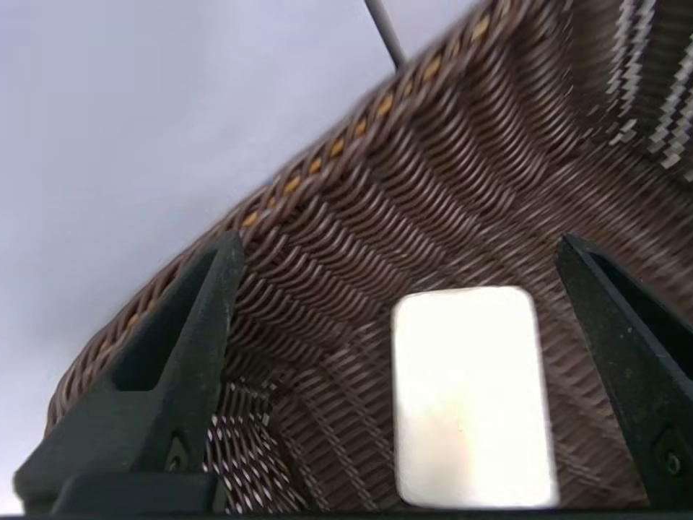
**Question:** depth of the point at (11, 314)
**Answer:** Looks like 0.171 m.

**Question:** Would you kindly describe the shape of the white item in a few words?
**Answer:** A rectangle with rounded corners.

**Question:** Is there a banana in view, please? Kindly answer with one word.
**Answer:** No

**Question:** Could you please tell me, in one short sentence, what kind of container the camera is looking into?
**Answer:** The camera is looking into a brown woven basket.

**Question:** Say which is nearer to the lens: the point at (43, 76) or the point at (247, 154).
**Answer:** Pretty sure it's the point at (43, 76).

